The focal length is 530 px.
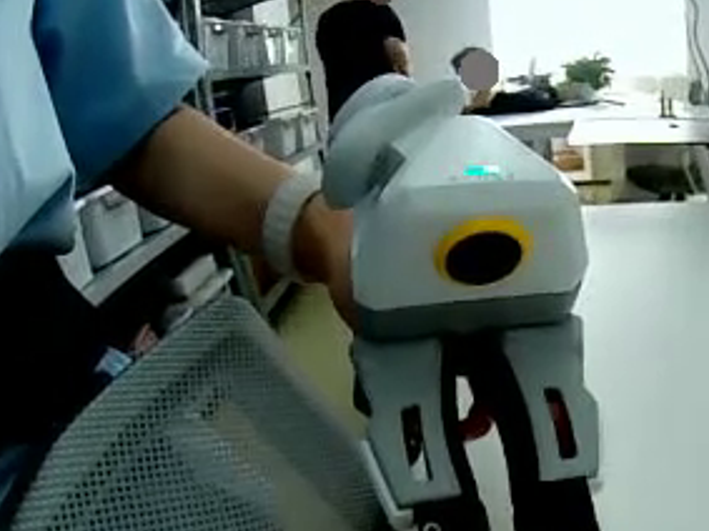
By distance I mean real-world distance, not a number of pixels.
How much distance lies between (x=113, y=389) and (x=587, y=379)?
12.29 inches

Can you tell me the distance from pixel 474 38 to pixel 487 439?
4.459m

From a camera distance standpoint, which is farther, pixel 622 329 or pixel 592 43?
pixel 592 43

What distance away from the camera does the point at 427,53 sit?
172.91 inches

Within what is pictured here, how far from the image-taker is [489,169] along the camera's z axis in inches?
5.68

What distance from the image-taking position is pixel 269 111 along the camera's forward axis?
3.819 m

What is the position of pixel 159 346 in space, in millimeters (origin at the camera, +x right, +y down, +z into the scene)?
(-102, 35, 260)

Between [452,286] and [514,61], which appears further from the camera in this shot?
[514,61]

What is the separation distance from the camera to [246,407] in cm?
28.4

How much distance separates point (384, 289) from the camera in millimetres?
164

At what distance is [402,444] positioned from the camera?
0.536 feet

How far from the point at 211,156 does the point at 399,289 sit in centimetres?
18.7

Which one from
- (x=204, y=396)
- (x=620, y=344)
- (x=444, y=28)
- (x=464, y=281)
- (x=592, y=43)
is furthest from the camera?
(x=444, y=28)

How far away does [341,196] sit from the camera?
17.1 centimetres

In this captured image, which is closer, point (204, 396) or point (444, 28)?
point (204, 396)

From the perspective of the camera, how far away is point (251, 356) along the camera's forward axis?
0.293 meters

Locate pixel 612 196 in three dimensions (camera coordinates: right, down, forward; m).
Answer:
(1.887, -0.588, 3.682)

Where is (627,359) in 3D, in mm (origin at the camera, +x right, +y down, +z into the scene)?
(208, 68, 364)

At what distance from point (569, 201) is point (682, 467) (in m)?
0.211

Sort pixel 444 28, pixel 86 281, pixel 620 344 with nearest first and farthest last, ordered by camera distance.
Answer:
1. pixel 620 344
2. pixel 86 281
3. pixel 444 28

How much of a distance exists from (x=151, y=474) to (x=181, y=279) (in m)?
2.013

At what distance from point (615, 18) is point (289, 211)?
4.411 meters

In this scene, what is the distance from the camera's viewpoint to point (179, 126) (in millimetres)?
314
